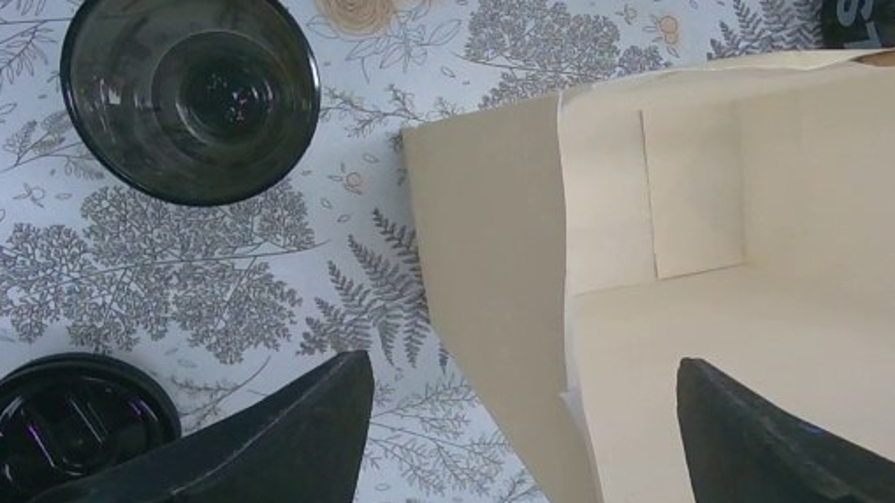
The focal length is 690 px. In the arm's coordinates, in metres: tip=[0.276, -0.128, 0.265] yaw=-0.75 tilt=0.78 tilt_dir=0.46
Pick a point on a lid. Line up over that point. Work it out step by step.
Lid: at (67, 417)
Where the gripper would land: (379, 253)
Error right in the image ≈ -0.153 m
Error up in the image ≈ -0.072 m
Image right, in the arm's axes = (cos(yaw), sin(yaw)) = (cos(-0.75), sin(-0.75)) = (0.732, -0.682)
Image up, in the arm's axes = (-sin(yaw), cos(yaw)) = (0.682, 0.732)
Move = error right × image right + error up × image up = -0.153 × (0.732, -0.682) + (-0.072) × (0.682, 0.732) = (-0.161, 0.052) m
New position = tip + move = (0.276, -0.128) + (-0.161, 0.052) = (0.115, -0.076) m
Length of the move = √((-0.161)² + 0.052²) = 0.169 m
Lined up before moving (within 0.02 m)? 0.169 ≥ 0.02, so no
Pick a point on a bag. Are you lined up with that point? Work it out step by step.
Bag: at (860, 229)
Where the gripper would land: (379, 253)
Error right in the image ≈ 0.219 m
Error up in the image ≈ 0.016 m
Image right, in the arm's axes = (cos(yaw), sin(yaw)) = (cos(-0.75), sin(-0.75)) = (0.732, -0.682)
Image up, in the arm's axes = (-sin(yaw), cos(yaw)) = (0.682, 0.732)
Move = error right × image right + error up × image up = 0.219 × (0.732, -0.682) + 0.016 × (0.682, 0.732) = (0.171, -0.138) m
New position = tip + move = (0.276, -0.128) + (0.171, -0.138) = (0.447, -0.266) m
Length of the move = √(0.171² + (-0.138)²) = 0.220 m
Lined up (within 0.02 m)? 0.220 ≥ 0.02, so no
